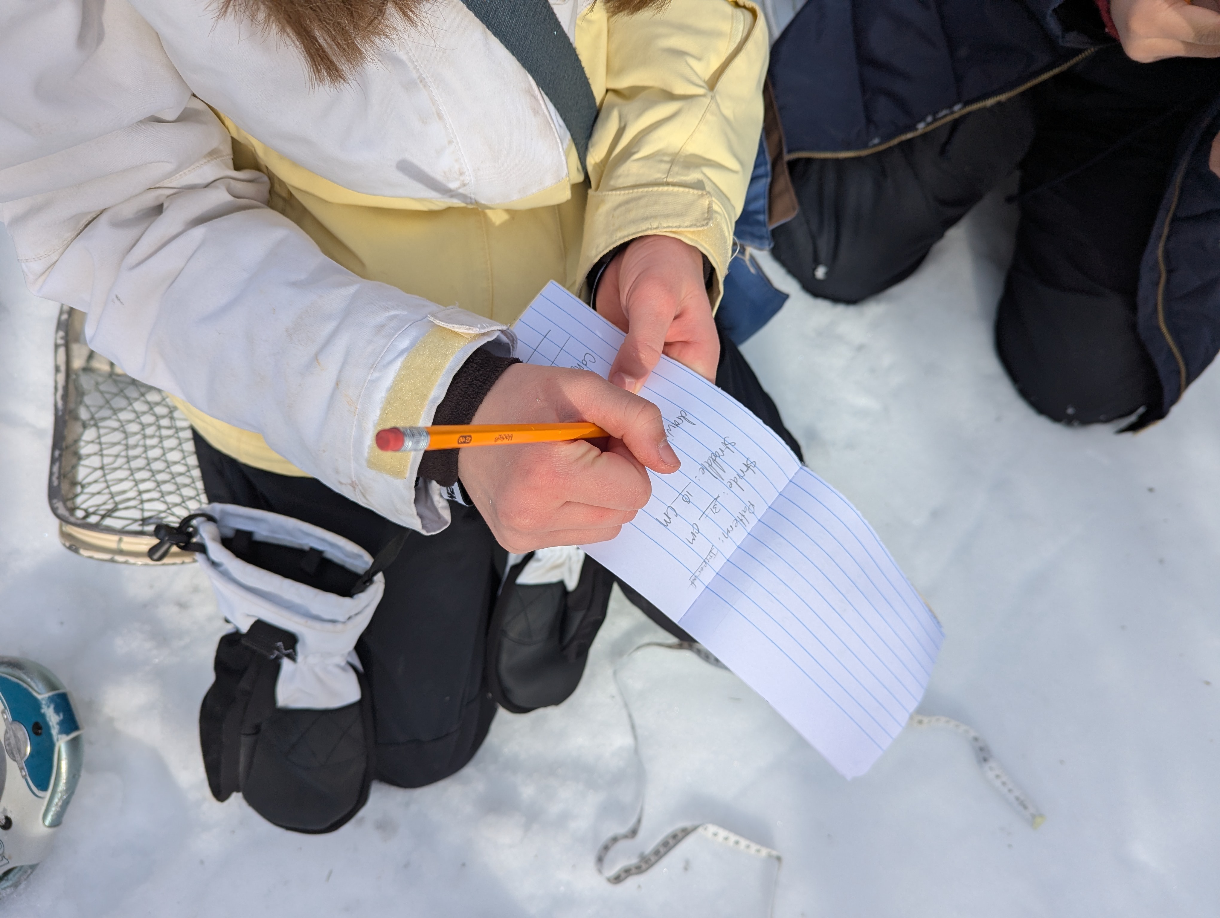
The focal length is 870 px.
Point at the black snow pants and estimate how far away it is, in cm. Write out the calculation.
Location: (444, 613)
Endpoints: (205, 706), (796, 448)
Span in pixels = √((796 − 205)² + (706 − 448)²) = 645 px
Actual span ≈ 37.1 cm
Depth = focal length × actual span / span in pixels = 870 × 37.1 / 645 = 50.0 cm
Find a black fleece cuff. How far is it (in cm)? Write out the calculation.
Location: (463, 408)
Endpoints: (430, 478), (488, 350)
Span in pixels = √((488 − 430)² + (478 − 350)²) = 141 px
Actual span ≈ 5.6 cm
Depth = focal length × actual span / span in pixels = 870 × 5.6 / 141 = 34.6 cm
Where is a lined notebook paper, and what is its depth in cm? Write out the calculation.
Location: (759, 557)
Endpoints: (543, 290), (898, 729)
Span in pixels = √((898 − 543)² + (729 − 290)²) = 565 px
Actual span ≈ 25.2 cm
Depth = focal length × actual span / span in pixels = 870 × 25.2 / 565 = 38.8 cm
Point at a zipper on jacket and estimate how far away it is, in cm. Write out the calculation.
Location: (948, 116)
Endpoints: (787, 157), (1094, 53)
Span in pixels = √((1094 − 787)² + (157 − 53)²) = 324 px
Actual span ≈ 20.9 cm
Depth = focal length × actual span / span in pixels = 870 × 20.9 / 324 = 56.1 cm
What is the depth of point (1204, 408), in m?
0.657
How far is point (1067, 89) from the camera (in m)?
0.594
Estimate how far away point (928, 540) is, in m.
0.620
